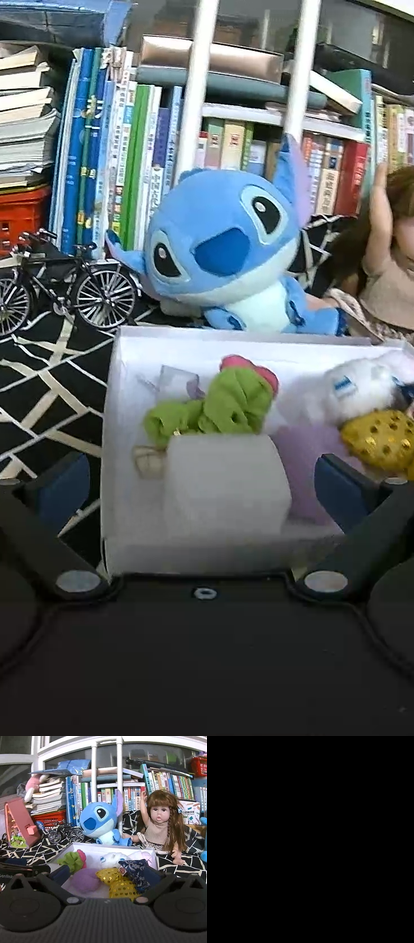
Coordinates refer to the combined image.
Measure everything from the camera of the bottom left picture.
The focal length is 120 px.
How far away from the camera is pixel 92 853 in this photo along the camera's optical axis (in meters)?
0.405

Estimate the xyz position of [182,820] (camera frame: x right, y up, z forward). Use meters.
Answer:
(0.246, 0.058, 0.309)

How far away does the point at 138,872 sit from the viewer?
228mm

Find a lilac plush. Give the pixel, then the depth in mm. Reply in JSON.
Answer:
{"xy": [85, 881], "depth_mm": 255}

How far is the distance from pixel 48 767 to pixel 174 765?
868 mm

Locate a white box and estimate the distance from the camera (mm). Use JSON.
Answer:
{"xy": [109, 848], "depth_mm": 395}

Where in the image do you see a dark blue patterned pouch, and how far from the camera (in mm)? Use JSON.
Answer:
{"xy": [134, 866], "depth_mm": 243}

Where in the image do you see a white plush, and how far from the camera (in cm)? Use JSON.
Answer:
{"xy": [112, 857], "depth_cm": 28.1}

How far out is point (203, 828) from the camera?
370 mm

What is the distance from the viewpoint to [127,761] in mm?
457

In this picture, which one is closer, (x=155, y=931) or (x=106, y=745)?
(x=155, y=931)

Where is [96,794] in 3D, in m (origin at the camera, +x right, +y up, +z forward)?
(-0.031, 0.185, 0.462)

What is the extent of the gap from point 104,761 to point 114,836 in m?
0.545

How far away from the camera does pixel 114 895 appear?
20.9cm

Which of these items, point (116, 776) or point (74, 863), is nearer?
point (74, 863)

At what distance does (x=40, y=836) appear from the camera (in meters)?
0.565

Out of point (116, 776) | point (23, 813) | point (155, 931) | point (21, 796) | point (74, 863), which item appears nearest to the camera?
point (155, 931)

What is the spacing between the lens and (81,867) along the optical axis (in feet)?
0.992

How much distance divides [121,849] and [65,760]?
0.693 metres

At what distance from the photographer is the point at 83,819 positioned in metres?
0.391

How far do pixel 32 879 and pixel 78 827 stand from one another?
433 millimetres
